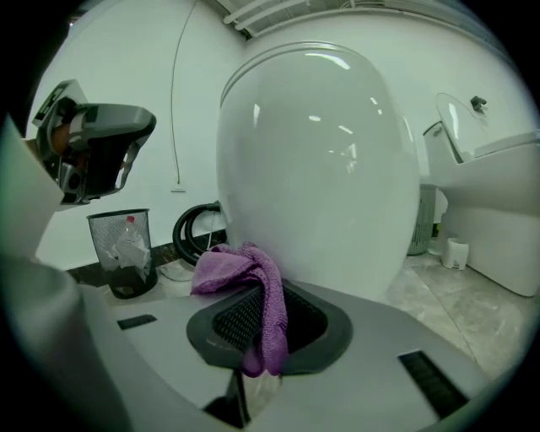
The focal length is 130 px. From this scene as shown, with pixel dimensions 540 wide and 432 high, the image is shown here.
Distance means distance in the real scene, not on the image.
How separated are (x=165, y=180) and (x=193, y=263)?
0.447 meters

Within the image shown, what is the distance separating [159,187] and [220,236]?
0.447 m

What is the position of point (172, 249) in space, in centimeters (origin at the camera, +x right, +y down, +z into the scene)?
(-47.9, 16.0, 51.8)

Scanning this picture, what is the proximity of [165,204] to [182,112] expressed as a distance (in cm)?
56.1

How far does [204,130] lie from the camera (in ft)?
2.269

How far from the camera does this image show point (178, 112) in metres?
0.521

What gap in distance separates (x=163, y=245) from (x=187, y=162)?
1.521 feet

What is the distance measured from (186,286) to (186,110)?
0.967 meters

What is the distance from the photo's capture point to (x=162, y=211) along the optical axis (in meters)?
0.519

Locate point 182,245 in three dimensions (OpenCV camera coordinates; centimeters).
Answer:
(-37.2, 12.0, 46.6)

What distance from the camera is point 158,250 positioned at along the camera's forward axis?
466mm

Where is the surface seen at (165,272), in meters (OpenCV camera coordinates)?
(-0.469, 0.248, 0.445)

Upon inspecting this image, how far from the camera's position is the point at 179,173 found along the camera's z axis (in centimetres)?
58.2

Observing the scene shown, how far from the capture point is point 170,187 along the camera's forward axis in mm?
546

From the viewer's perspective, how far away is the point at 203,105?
25.92 inches

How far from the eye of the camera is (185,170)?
0.610 m

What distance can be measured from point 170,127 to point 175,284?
0.786m

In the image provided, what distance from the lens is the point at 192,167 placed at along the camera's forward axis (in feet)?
2.125
